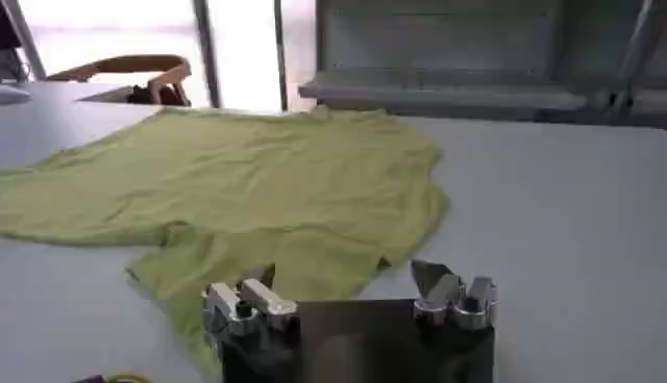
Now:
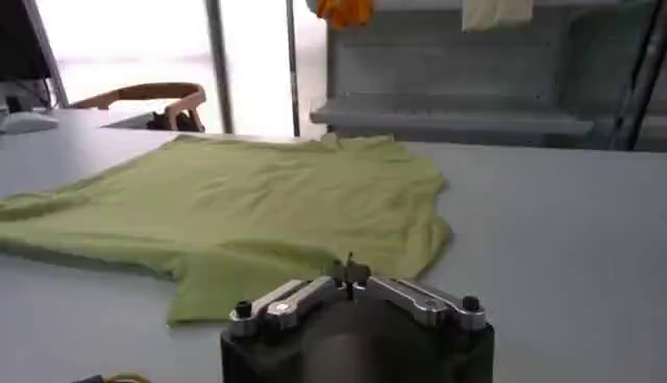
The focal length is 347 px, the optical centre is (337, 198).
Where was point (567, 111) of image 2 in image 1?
[560, 86]
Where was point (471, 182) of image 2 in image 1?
[468, 155]
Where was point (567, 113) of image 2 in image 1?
[560, 88]
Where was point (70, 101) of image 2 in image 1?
[47, 73]
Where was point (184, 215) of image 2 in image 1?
[171, 190]
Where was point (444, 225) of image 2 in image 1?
[441, 193]
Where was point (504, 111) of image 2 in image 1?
[498, 86]
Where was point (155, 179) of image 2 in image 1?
[139, 153]
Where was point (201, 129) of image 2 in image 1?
[187, 103]
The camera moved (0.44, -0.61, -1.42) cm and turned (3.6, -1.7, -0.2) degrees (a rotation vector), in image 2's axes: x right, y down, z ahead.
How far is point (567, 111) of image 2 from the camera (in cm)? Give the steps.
Match in image 1: (560, 86)
Lens distortion: small
Corrected for the turn = (560, 86) rotated by (-3.6, 1.7, 0.2) degrees = (571, 108)
Disparity in x = 571 - 567 = 4 px, too small to triangulate
Estimated depth ≈ 117.1 cm
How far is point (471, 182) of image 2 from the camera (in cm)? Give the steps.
Match in image 1: (468, 155)
Lens distortion: small
Corrected for the turn = (468, 155) rotated by (-3.6, 1.7, 0.2) degrees = (479, 177)
Disparity in x = 479 - 471 = 8 px, too small to triangulate
Estimated depth ≈ 47.3 cm
